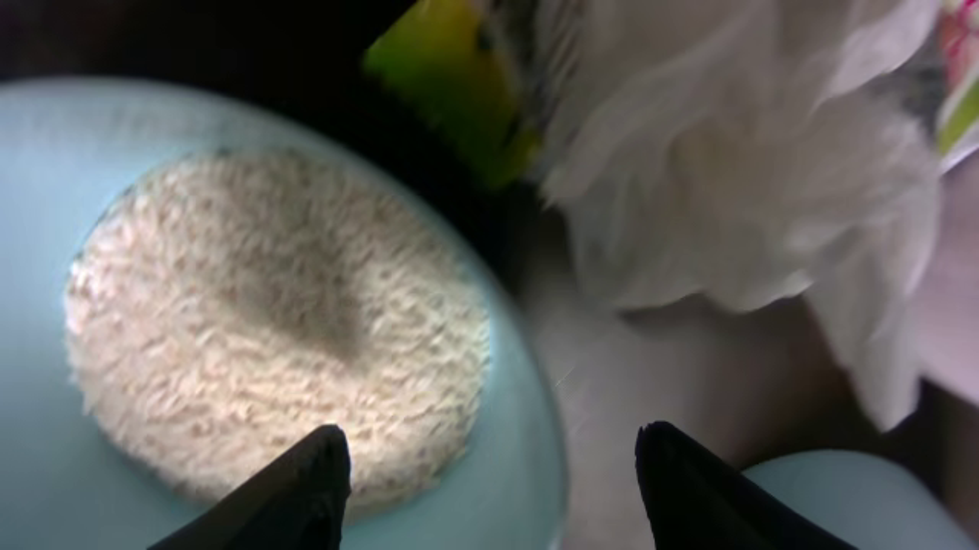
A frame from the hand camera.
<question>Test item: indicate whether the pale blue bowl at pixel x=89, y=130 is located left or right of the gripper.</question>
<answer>Left</answer>
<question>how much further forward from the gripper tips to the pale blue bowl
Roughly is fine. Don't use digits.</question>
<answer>Seventeen millimetres</answer>
